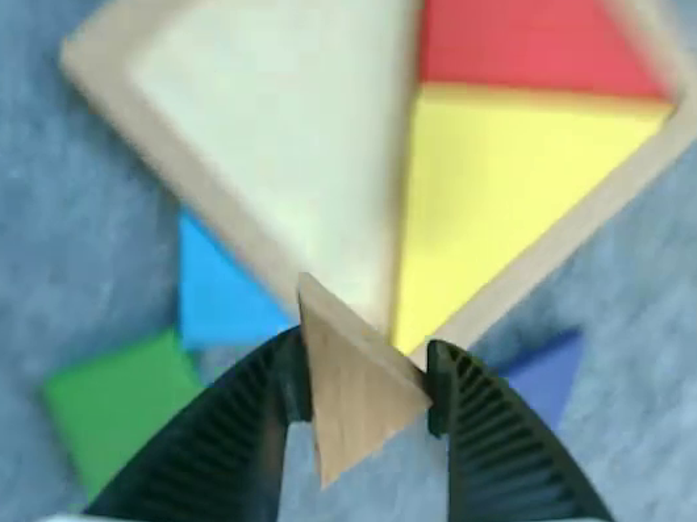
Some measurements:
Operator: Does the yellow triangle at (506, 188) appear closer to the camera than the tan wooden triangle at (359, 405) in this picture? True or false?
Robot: false
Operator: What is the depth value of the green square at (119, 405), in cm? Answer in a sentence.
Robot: The green square at (119, 405) appears at a camera distance of 16.1 centimetres.
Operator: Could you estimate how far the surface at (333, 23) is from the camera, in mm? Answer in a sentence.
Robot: From the viewpoint of this photo, the surface at (333, 23) is 148 millimetres away.
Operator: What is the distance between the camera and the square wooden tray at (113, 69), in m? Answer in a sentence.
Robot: The camera is separated from the square wooden tray at (113, 69) by 0.143 metres.
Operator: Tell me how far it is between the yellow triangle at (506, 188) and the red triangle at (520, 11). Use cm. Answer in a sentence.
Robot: A straight line from the yellow triangle at (506, 188) to the red triangle at (520, 11) would be 4.5 centimetres long.
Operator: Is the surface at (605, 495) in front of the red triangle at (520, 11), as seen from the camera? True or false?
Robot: false
